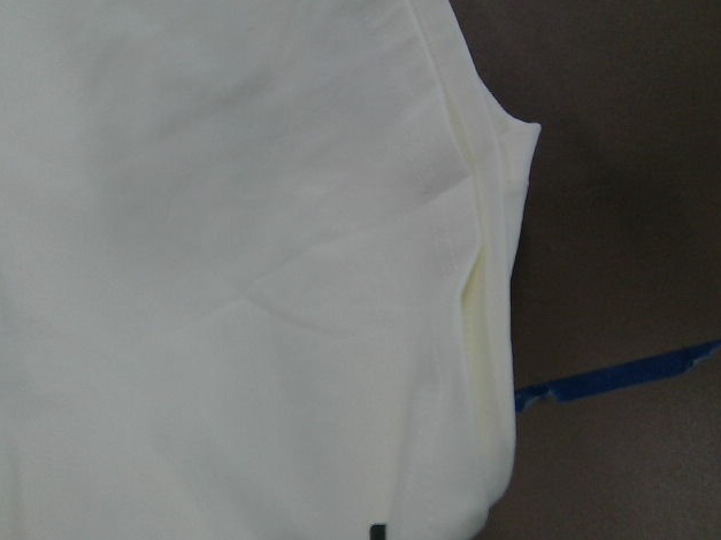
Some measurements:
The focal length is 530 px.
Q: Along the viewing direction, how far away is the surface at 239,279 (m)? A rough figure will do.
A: 0.26m
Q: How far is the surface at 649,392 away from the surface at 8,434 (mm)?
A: 332mm
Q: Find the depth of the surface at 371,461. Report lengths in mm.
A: 242mm
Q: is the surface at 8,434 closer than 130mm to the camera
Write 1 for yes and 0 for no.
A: 0
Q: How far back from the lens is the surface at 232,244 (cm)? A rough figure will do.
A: 26cm
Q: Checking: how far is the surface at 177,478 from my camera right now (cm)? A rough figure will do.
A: 28cm
